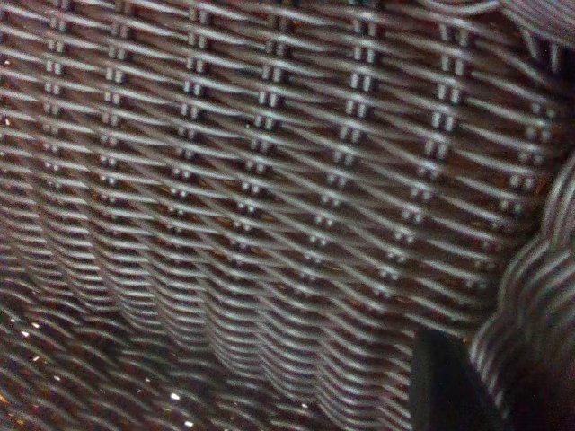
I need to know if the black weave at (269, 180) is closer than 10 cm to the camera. no
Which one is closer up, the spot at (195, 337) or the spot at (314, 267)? the spot at (314, 267)
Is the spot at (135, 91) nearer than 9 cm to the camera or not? no
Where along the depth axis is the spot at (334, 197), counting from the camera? 16.9 cm
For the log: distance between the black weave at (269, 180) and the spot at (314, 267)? 3.2 cm
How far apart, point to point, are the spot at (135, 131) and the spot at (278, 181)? 5.2 cm
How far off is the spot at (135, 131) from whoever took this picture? 18.3 cm
